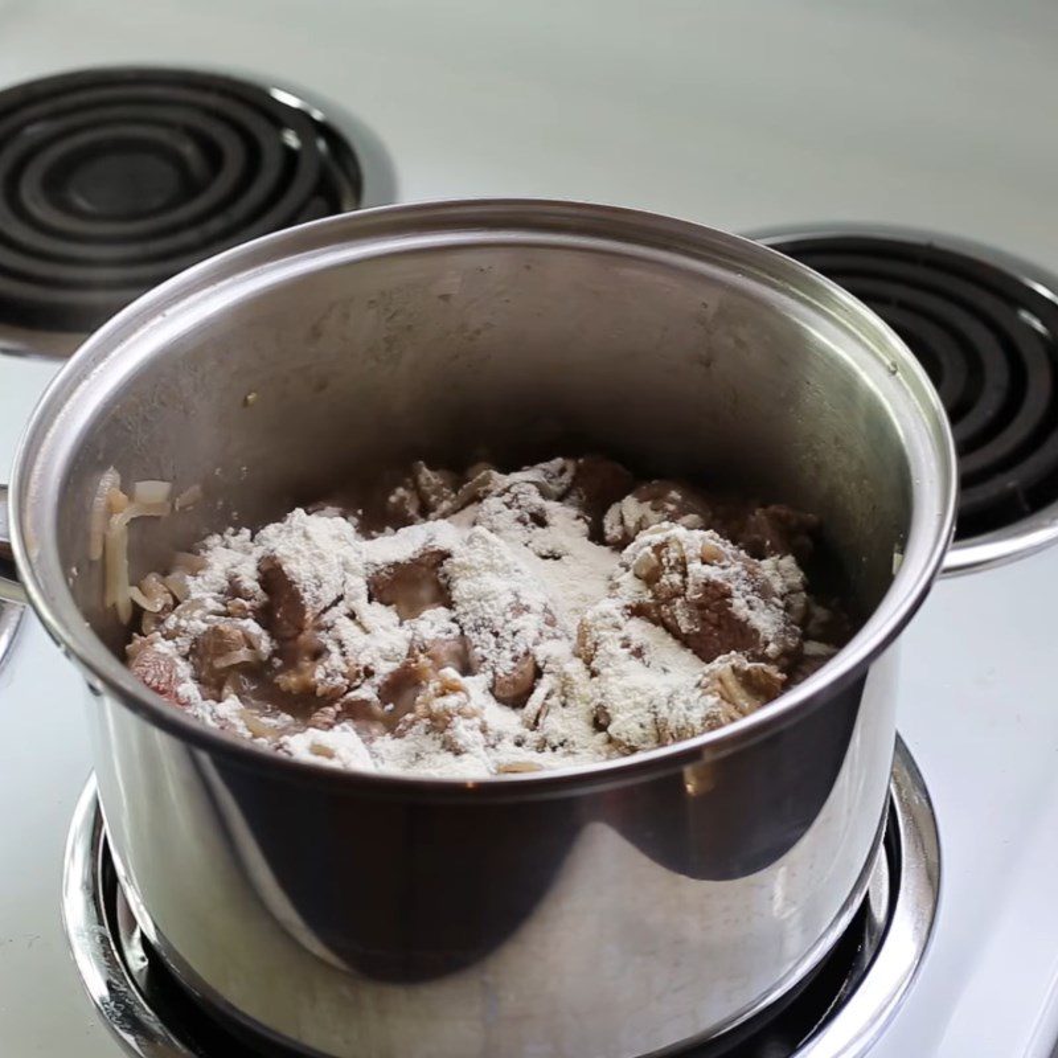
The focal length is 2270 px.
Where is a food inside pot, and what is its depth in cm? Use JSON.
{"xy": [478, 620], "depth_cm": 61.9}
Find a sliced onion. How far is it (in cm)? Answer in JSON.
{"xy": [117, 569], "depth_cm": 61.8}
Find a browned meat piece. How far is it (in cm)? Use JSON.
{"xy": [712, 597], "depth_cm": 60.6}
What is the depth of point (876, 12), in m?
0.863
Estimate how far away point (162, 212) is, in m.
0.815
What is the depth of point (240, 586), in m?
0.636
